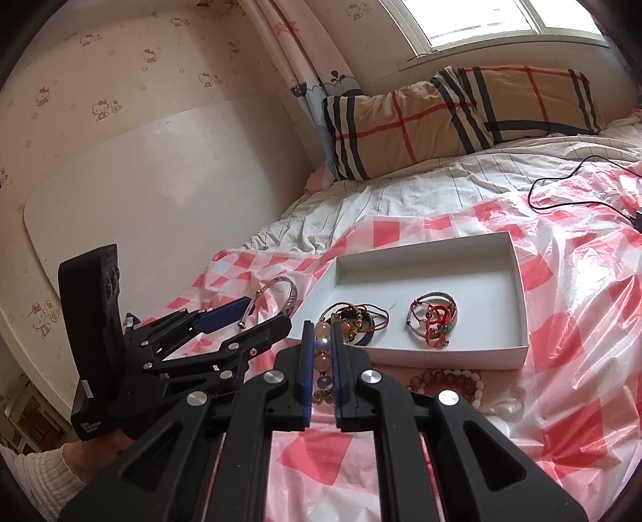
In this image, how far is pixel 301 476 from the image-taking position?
5.93 inches

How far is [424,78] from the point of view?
73.0 centimetres

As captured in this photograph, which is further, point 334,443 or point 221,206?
point 221,206

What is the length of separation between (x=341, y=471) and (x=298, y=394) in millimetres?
149

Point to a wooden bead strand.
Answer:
(441, 380)

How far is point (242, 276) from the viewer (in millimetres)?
565

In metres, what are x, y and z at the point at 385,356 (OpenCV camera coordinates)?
(0.063, 0.086, 0.229)

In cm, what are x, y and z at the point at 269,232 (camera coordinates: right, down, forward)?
(-18.4, -12.7, 83.1)

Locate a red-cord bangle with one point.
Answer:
[433, 317]

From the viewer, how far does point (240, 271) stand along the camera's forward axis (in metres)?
0.661

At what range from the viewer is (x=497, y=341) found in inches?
7.56

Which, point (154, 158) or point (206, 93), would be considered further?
point (206, 93)

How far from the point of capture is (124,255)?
1.949 ft

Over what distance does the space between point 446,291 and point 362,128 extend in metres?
0.791

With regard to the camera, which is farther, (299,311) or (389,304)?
(299,311)

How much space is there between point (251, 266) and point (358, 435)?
0.565 m

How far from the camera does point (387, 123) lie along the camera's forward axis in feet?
2.549

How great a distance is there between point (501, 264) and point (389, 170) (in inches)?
27.61

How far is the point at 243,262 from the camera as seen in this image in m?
0.697
